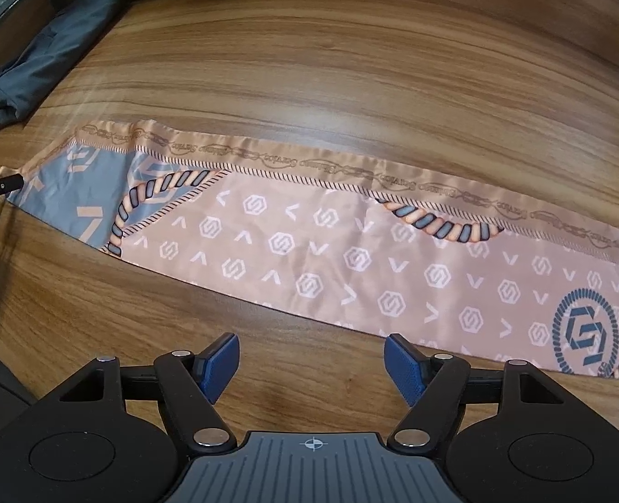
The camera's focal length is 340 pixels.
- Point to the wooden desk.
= (363, 52)
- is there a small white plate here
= no
